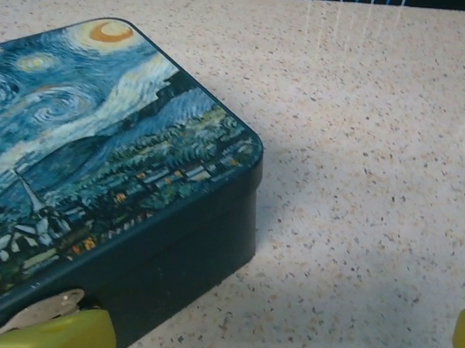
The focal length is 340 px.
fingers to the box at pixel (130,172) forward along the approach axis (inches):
1.4
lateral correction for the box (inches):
left: 2.0
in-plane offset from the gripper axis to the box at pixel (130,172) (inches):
left: 2.0, up: 1.2
